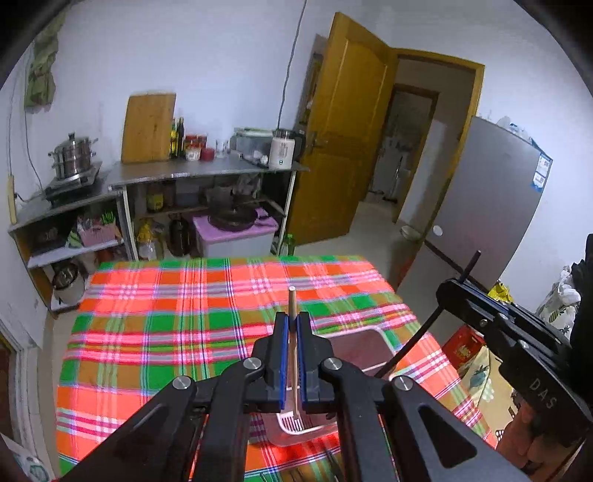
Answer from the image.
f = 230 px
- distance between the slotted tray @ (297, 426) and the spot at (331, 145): 1.693 metres
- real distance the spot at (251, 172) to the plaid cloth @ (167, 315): 1.007 metres
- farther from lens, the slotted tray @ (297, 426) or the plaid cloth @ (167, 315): the plaid cloth
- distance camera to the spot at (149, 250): 1.229 metres
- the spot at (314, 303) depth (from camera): 0.476 metres
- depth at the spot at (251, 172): 1.186 metres
